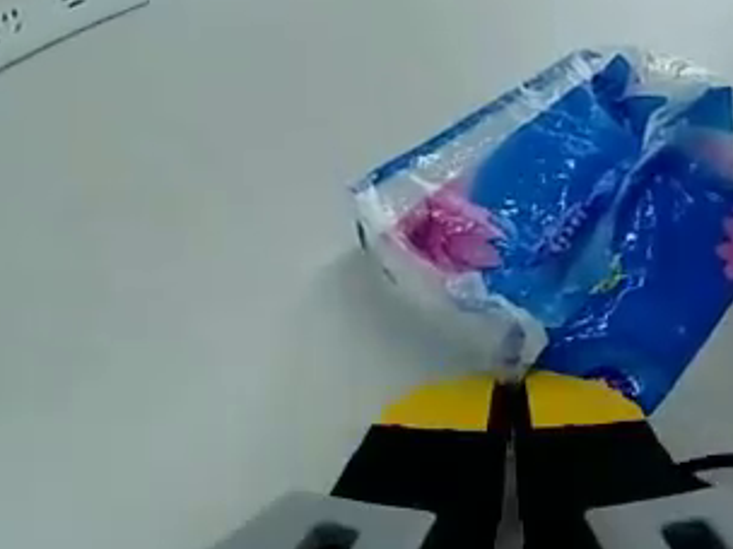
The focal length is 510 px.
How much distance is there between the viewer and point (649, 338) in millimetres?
122

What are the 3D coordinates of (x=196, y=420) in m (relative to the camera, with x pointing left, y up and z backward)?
(0.052, -0.044, -0.140)

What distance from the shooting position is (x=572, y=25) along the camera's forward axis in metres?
0.237

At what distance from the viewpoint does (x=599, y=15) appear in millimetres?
247

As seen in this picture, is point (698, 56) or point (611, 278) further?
point (698, 56)

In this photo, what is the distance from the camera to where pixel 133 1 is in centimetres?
20.6

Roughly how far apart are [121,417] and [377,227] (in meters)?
0.098

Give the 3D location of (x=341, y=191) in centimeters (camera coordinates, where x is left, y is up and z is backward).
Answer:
(0.9, 2.9, -17.7)

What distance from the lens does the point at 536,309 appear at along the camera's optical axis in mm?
121

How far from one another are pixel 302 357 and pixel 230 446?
0.036 meters

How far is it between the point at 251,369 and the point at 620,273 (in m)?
0.109

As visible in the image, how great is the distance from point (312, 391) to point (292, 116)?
10.3 centimetres

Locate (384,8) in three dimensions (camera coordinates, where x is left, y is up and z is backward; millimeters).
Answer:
(-4, 127, -222)

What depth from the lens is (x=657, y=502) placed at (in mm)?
61

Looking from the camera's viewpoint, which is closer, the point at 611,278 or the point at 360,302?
the point at 611,278

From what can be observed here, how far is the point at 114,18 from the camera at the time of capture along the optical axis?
7.89 inches

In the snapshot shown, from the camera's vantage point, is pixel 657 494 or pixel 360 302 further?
pixel 360 302

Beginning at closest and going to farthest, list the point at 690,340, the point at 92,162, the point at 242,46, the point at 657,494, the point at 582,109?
the point at 657,494, the point at 690,340, the point at 582,109, the point at 92,162, the point at 242,46

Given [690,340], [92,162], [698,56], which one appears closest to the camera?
[690,340]

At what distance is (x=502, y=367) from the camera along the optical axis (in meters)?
0.121

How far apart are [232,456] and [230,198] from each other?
8.4cm

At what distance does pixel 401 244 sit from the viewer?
0.128 meters

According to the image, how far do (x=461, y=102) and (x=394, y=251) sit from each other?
0.103 m
